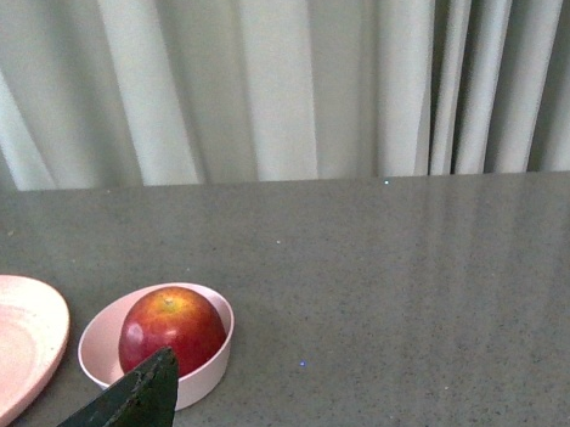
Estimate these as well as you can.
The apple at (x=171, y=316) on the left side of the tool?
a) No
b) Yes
b

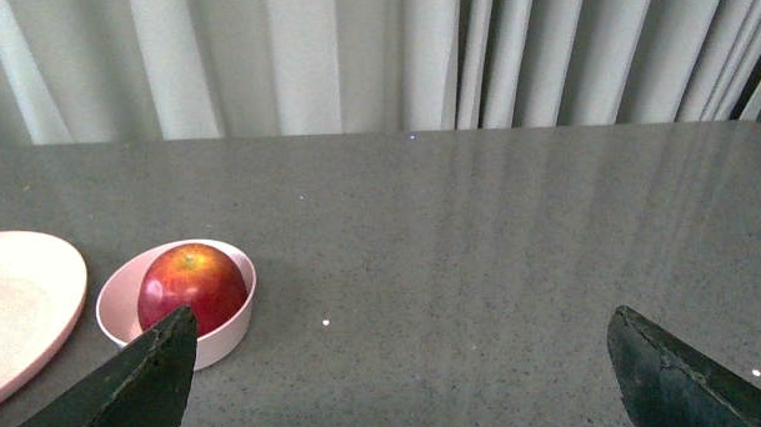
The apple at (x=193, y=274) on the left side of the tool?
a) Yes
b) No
a

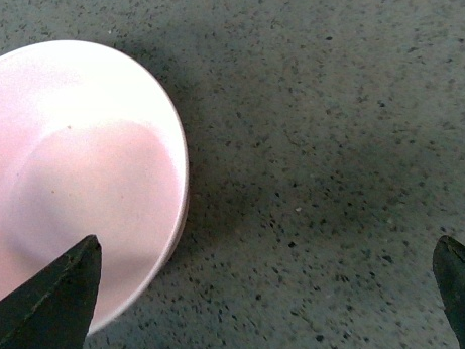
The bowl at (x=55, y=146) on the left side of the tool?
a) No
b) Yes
b

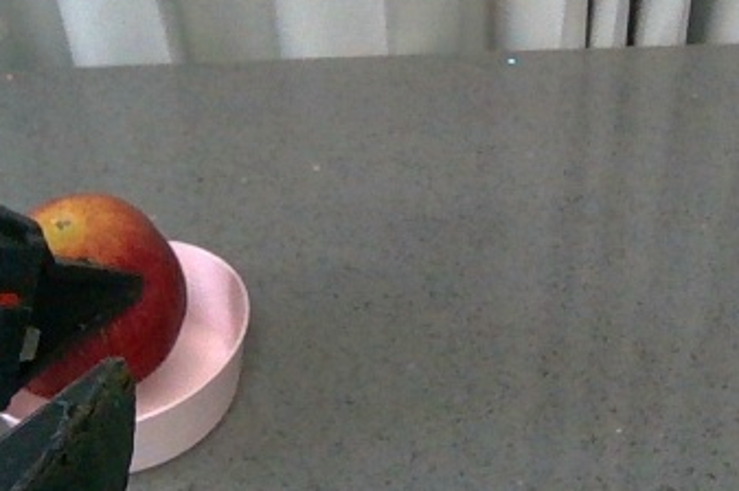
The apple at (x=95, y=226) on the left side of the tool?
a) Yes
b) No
a

